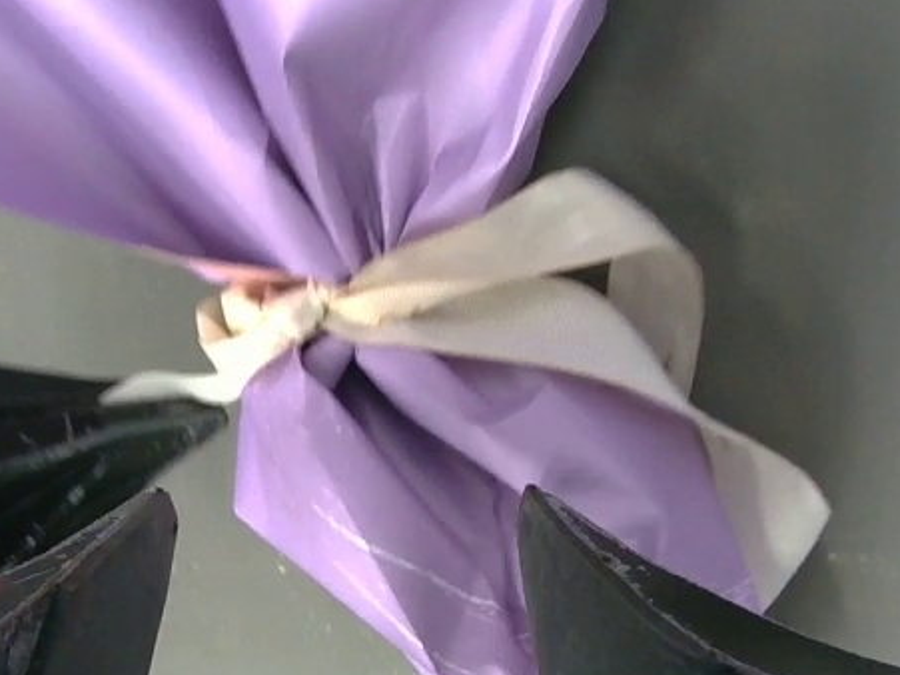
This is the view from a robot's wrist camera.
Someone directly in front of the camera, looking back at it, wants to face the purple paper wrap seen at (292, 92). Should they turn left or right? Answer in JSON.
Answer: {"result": "right"}
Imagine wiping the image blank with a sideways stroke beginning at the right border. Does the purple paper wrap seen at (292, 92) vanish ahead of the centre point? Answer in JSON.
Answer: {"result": "no"}
